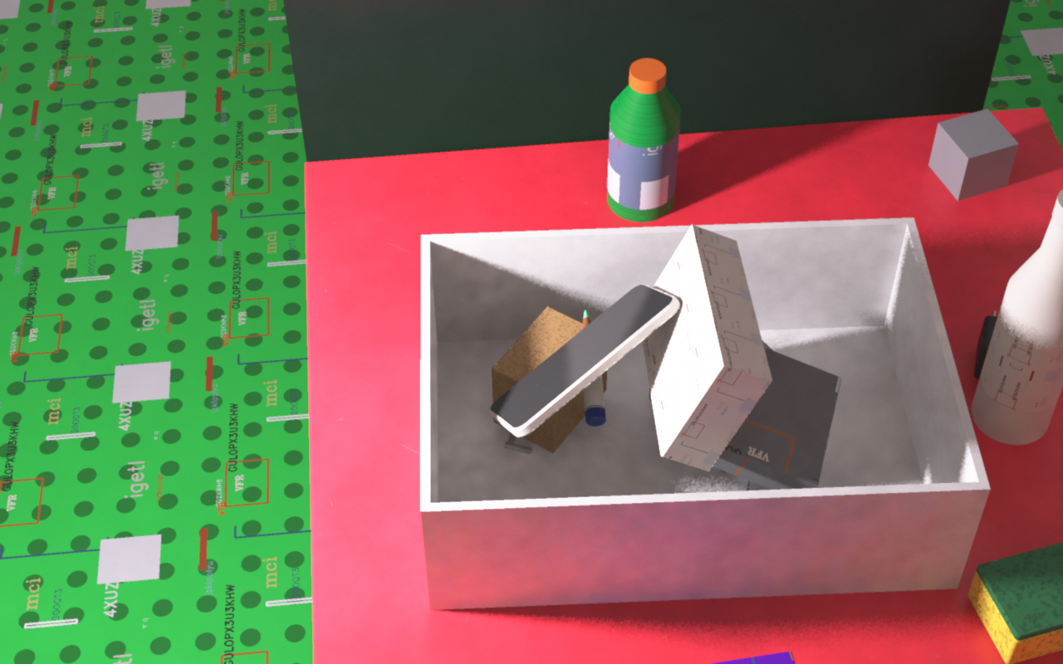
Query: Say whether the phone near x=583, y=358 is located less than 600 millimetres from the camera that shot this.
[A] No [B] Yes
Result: A
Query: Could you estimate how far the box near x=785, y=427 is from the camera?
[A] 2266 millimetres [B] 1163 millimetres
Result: B
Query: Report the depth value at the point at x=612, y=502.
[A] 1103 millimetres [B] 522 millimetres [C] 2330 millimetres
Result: A
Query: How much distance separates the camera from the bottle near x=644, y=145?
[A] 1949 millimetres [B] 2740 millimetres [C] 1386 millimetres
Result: C
